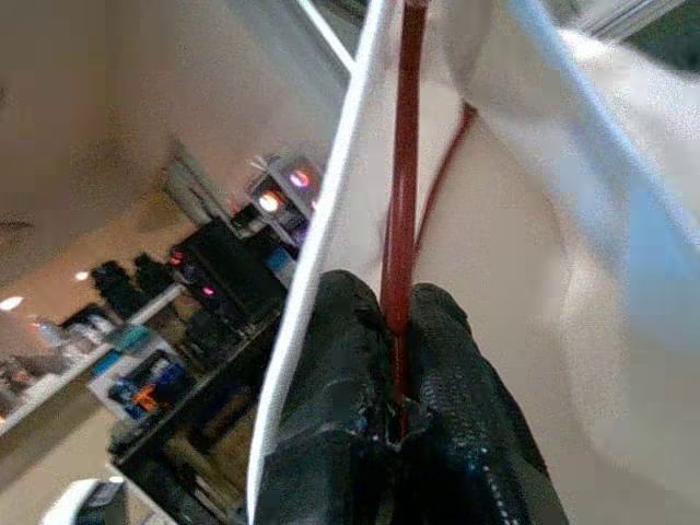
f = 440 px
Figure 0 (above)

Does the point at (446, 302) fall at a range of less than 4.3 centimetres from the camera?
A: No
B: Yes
A

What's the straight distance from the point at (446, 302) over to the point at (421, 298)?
0.5 centimetres

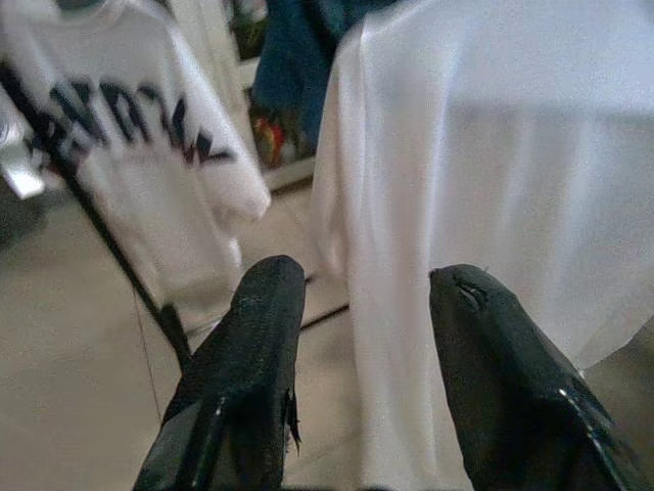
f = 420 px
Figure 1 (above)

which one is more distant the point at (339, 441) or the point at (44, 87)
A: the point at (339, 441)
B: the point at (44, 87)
A

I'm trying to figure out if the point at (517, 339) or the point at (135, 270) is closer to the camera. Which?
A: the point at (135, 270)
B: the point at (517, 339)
B

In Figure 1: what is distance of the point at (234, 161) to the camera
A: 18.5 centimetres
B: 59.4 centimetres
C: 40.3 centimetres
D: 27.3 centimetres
B

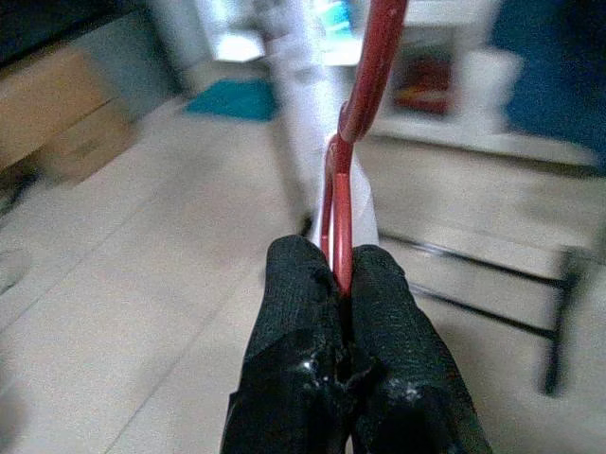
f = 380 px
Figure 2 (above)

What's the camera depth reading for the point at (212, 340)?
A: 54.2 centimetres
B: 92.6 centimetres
B

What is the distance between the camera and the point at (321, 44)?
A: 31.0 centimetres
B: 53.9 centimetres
B

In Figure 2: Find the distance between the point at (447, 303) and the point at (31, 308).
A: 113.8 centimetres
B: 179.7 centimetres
A

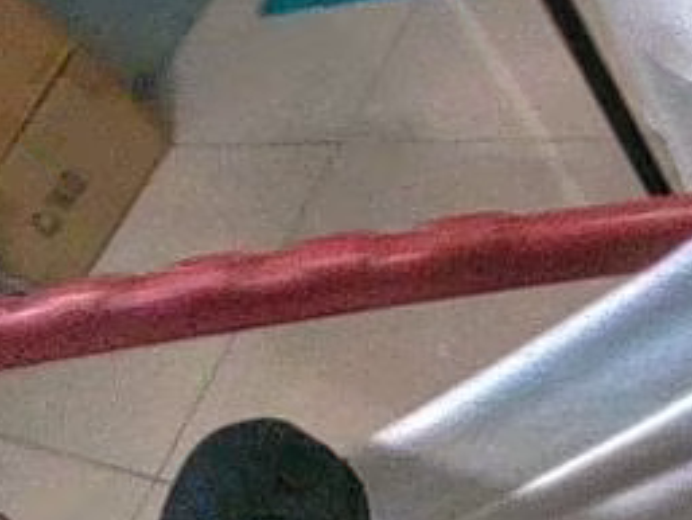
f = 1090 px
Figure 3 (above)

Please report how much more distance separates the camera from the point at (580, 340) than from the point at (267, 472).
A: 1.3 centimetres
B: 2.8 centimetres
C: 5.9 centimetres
B

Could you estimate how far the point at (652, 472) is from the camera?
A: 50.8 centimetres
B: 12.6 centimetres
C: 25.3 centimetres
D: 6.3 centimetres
B

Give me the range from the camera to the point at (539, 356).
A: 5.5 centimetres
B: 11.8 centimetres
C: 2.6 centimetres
B

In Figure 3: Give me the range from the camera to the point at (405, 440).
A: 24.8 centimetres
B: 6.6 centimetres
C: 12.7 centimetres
C

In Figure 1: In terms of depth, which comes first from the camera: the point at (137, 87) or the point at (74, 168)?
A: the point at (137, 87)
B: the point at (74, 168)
A

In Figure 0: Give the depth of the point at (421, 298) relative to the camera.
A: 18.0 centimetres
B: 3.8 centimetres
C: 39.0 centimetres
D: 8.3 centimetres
D

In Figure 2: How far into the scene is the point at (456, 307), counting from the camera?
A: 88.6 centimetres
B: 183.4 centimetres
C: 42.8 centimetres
A

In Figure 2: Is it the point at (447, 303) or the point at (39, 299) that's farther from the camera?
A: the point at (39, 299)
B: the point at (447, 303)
A

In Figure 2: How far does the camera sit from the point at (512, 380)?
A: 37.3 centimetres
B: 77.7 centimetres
B

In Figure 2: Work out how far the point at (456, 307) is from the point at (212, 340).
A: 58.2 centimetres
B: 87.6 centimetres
A

